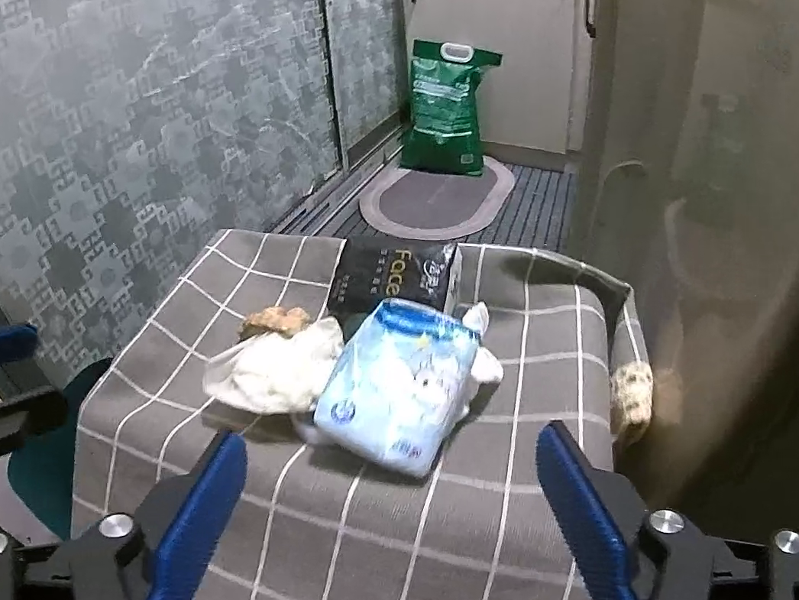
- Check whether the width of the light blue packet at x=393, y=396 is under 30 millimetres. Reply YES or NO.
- NO
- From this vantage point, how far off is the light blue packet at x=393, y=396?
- Looks like 208 millimetres.
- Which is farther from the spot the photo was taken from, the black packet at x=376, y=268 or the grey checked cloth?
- That would be the black packet.
